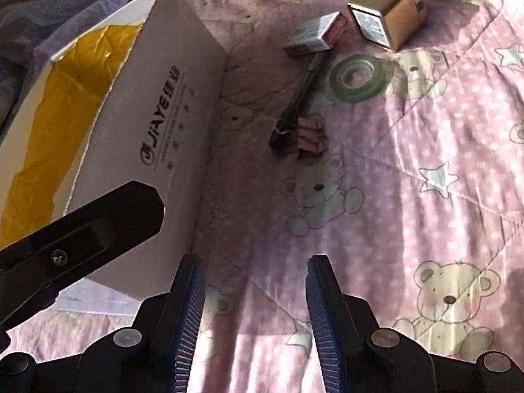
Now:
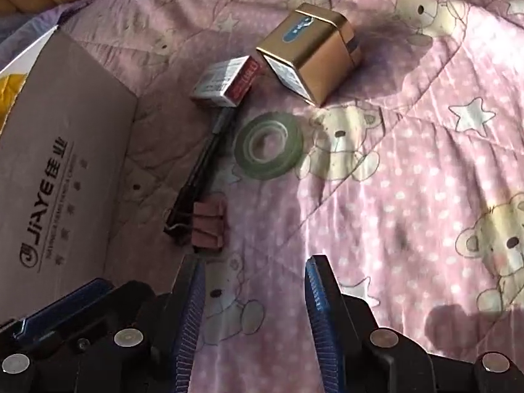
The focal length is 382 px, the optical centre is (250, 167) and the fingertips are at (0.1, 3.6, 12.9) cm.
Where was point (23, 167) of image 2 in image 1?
[146, 83]
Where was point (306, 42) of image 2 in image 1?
out of view
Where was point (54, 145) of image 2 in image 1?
[170, 71]
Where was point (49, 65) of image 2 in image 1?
[163, 10]
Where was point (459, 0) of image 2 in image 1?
out of view
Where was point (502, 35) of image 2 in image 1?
out of view
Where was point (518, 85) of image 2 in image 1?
out of view
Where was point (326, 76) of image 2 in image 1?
[401, 28]
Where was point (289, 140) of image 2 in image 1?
[375, 73]
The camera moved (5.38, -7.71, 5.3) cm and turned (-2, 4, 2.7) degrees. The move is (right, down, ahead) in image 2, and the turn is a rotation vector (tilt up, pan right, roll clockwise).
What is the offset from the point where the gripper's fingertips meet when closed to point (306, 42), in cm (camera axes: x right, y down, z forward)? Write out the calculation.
Match in image 1: out of view, so can't triangulate
Depth ≈ 23.7 cm
Right of the camera ≈ 3.6 cm
Down from the camera ≈ -8.1 cm
Offset = (right, down, depth) − fingertips = (3.6, -8.1, 23.7) − (0.1, 3.6, 12.9) = (3.5, -11.7, 10.8) cm
Between the fingers? no
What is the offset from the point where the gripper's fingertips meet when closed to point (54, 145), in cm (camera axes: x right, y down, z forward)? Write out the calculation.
Match in image 1: (170, 71)
Lens distortion: large, but it mostly cancels out here
Corrected for the turn = (170, 71) rotated by (2, -4, -2.7) degrees = (136, 59)
Parallax in y = 59 − 145 = -86 px
Pixels from centre = 59 − 167 = -108 px
Depth = (focal length × move down − pixels from centre × move ahead) ÷ parallax = (382 × (-7.71) − (-108) × 5.3) ÷ (-86) = (-2945.22 − (-572.4)) ÷ (-86) = -2372.82 ÷ (-86) = 27.6 cm
Right of the camera ≈ -15.7 cm
Down from the camera ≈ -1.7 cm
Offset = (right, down, depth) − fingertips = (-15.7, -1.7, 27.6) − (0.1, 3.6, 12.9) = (-15.8, -5.3, 14.7) cm
Between the fingers? no
